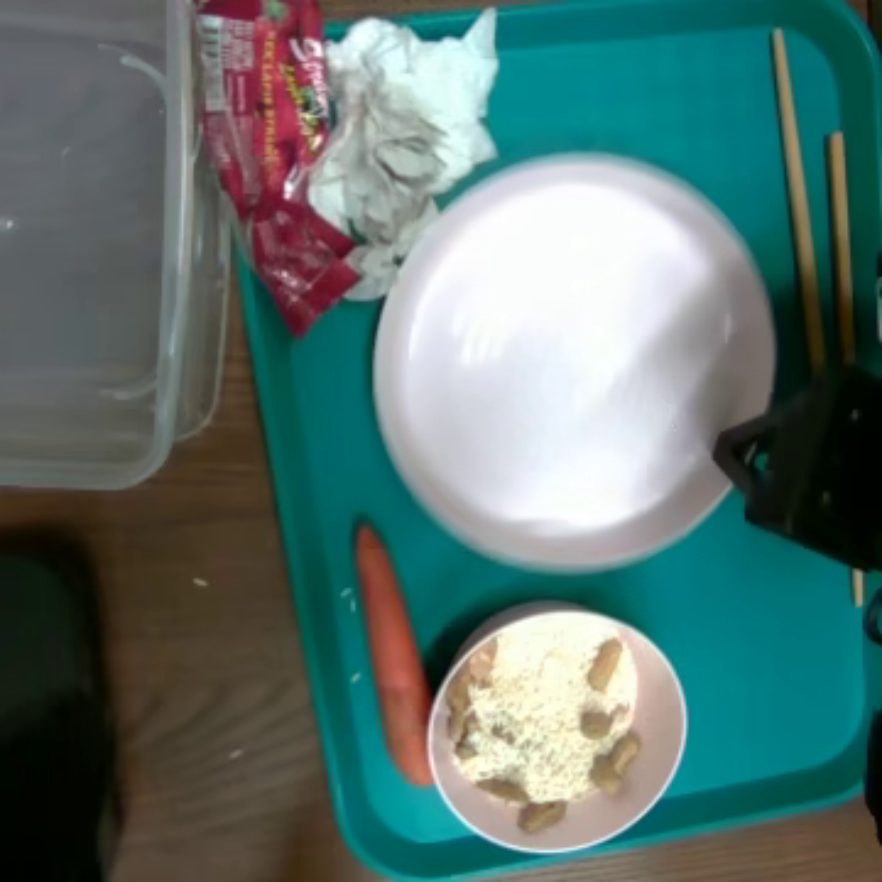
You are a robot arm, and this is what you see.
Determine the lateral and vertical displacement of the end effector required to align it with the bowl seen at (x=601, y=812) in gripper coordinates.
Right by 0.053 m, then down by 0.257 m.
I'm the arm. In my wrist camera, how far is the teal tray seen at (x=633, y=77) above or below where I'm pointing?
Up by 0.063 m.
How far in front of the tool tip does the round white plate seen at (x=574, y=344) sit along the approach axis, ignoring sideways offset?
0.289 m.
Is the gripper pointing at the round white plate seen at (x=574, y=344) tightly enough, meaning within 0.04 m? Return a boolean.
False
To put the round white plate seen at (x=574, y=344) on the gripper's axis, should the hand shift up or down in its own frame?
Down.
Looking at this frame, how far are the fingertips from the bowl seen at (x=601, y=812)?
0.328 m.
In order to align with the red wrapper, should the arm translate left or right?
Left.
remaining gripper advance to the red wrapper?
0.278 m.
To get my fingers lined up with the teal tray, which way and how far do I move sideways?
Right by 0.065 m.
